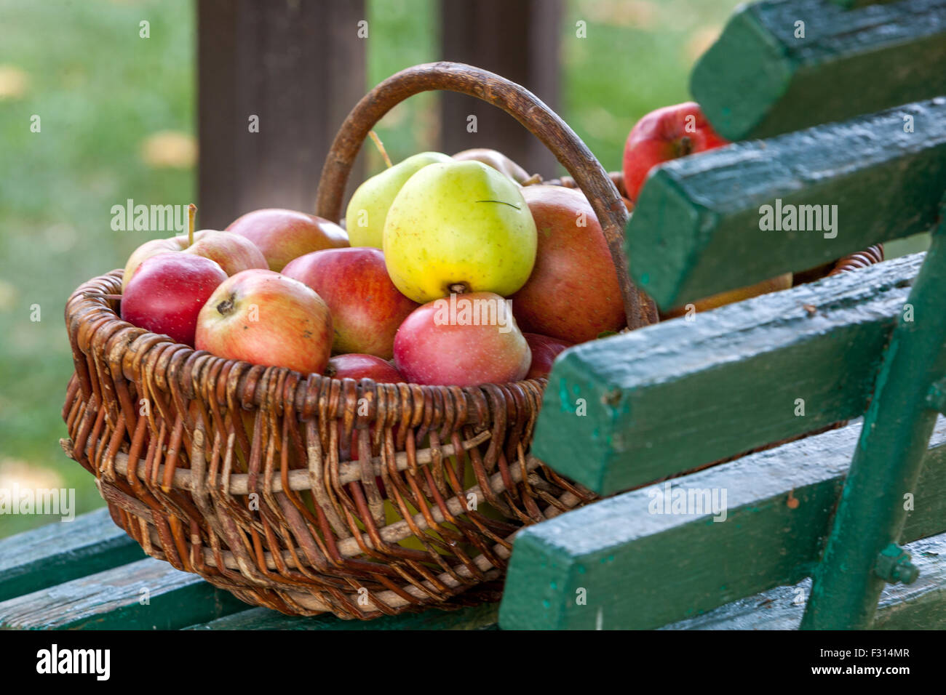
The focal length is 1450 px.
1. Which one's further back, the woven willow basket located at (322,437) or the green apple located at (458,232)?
green apple
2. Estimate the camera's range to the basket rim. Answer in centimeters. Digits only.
67.1
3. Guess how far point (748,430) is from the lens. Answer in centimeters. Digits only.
56.5
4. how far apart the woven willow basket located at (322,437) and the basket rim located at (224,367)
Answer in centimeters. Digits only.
5.6
